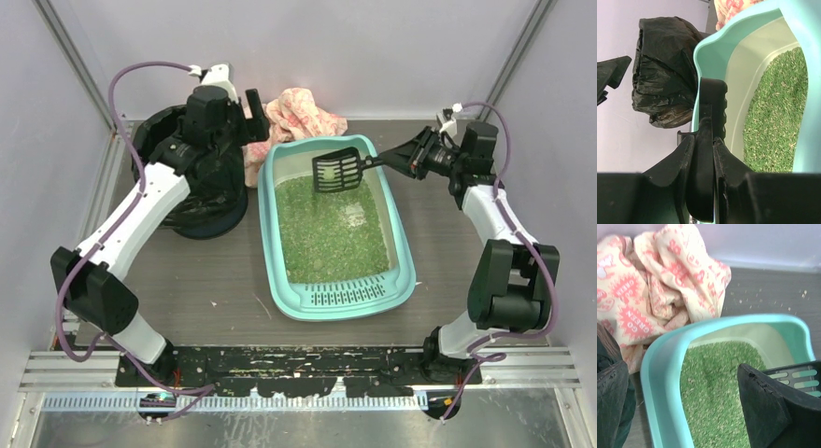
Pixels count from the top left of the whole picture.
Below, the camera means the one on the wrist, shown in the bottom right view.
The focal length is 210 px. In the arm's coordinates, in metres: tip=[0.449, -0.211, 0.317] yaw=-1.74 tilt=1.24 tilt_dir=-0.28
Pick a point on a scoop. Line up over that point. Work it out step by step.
Scoop: at (810, 374)
Where the gripper would land: (644, 394)
Offset right in the picture ≈ 0.219 m
Offset up in the picture ≈ 0.023 m
Picture right, in the arm's axes = (cos(yaw), sin(yaw)) = (cos(-1.74), sin(-1.74)) = (-0.168, -0.986)
Picture up, in the arm's axes = (-sin(yaw), cos(yaw)) = (0.986, -0.168)
Move = offset right × picture right + offset up × picture up = 0.219 × (-0.168, -0.986) + 0.023 × (0.986, -0.168) = (-0.014, -0.220) m
Goal = tip + move = (0.449, -0.211) + (-0.014, -0.220) = (0.435, -0.431) m
Length of the move = √((-0.014)² + (-0.220)²) = 0.220 m
Lined up to begin with (within 0.02 m)? 0.220 ≥ 0.02, so no
